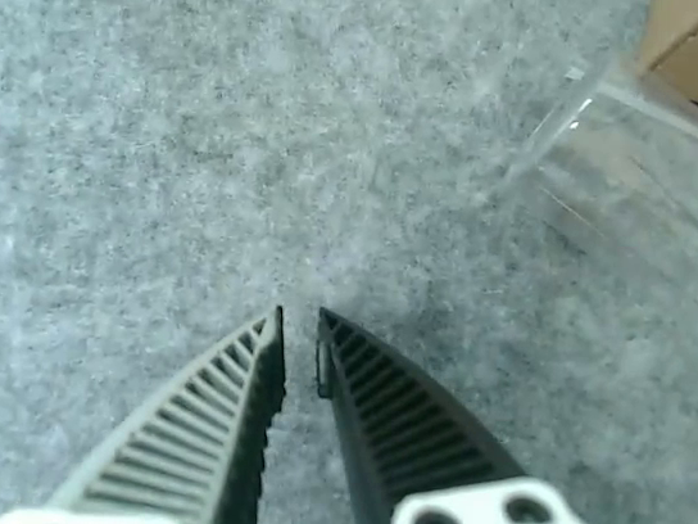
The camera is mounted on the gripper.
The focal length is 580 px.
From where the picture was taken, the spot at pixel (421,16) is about 6.2 inches away.
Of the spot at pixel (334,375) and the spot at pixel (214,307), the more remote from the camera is the spot at pixel (214,307).
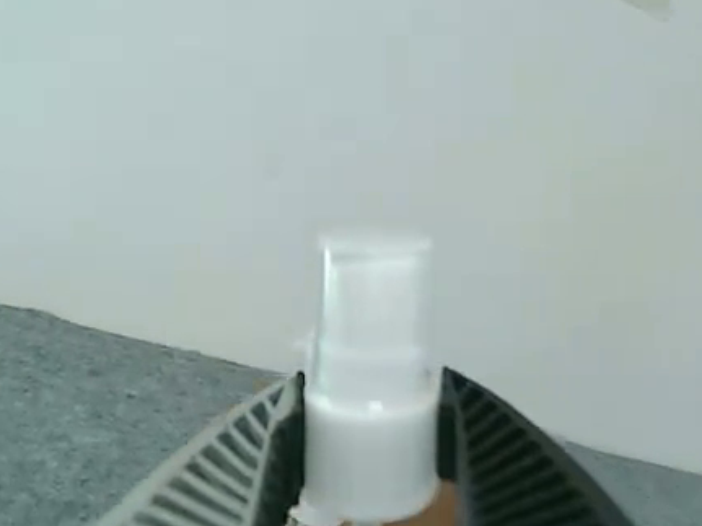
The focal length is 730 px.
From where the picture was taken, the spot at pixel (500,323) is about 24.7 inches away.
